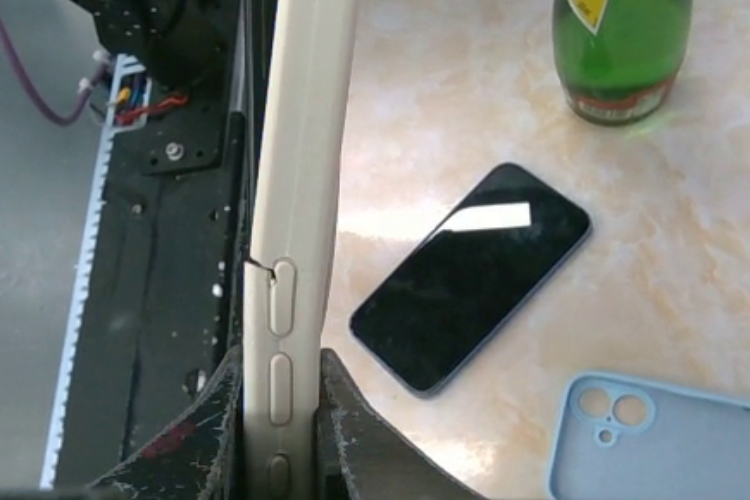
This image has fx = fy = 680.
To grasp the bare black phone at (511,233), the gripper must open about 7.0 centimetres.
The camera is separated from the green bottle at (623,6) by 31.7 centimetres.
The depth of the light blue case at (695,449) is 33.3 centimetres.
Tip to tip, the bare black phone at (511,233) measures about 14.5 centimetres.
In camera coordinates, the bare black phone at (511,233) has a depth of 40.3 centimetres.
